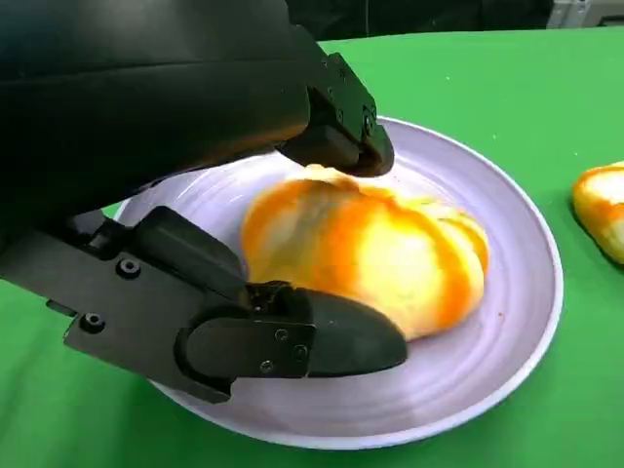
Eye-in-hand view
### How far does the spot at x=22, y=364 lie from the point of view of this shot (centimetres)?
roughly 15.2 cm

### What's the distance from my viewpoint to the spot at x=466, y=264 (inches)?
roughly 5.7 in

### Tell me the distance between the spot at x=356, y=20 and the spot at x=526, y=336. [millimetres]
roughly 734 mm

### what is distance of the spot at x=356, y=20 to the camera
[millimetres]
roughly 723 mm

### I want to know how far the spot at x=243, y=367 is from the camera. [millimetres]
roughly 90 mm

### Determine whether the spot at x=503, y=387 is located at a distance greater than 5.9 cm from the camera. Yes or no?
yes

